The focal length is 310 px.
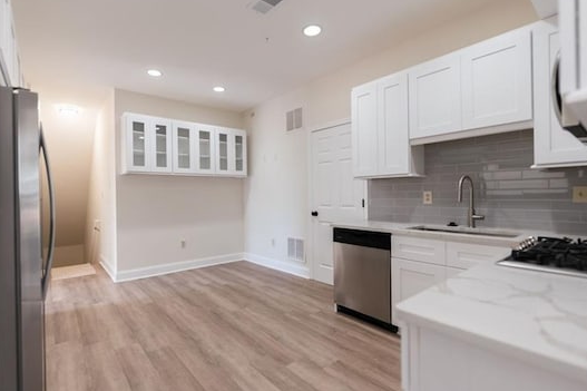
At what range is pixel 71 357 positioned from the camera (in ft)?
7.37

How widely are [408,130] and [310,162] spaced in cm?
164

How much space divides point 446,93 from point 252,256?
3.93 m

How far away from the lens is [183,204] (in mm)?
4887

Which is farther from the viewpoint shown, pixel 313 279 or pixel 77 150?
pixel 77 150

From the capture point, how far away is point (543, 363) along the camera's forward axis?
0.60 meters

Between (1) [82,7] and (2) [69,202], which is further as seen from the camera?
(2) [69,202]

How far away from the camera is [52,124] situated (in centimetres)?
501

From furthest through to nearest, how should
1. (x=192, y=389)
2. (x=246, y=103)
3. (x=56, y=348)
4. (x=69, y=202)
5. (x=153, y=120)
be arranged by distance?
(x=69, y=202) → (x=246, y=103) → (x=153, y=120) → (x=56, y=348) → (x=192, y=389)

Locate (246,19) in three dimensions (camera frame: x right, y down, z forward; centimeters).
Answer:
(-41, -153, 269)

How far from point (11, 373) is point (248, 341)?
1.55m

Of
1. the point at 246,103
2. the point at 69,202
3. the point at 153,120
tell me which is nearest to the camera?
the point at 153,120

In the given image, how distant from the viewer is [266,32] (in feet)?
9.62

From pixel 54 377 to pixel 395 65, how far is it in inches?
154

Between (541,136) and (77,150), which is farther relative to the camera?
(77,150)

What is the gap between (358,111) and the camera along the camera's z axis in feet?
10.5

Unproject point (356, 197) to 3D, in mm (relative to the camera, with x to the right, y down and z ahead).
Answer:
(729, 26, 3700)

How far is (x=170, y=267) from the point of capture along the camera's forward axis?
4.68m

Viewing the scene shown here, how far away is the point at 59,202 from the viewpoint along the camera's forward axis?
239 inches

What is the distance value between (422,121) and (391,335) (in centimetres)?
180

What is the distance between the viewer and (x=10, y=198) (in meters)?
1.33

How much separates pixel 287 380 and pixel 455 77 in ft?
8.28

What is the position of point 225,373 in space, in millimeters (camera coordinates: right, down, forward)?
(-462, 1198, 2076)
